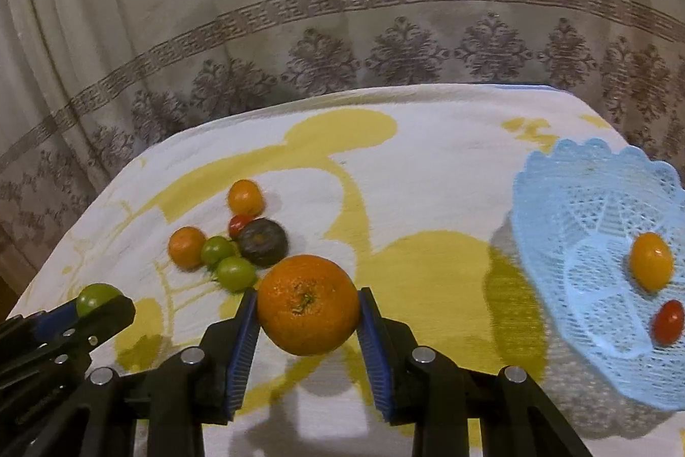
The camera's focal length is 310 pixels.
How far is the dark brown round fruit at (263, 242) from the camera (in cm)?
25.2
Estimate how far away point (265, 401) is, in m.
0.168
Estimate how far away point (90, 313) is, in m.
0.134
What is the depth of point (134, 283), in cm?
27.3
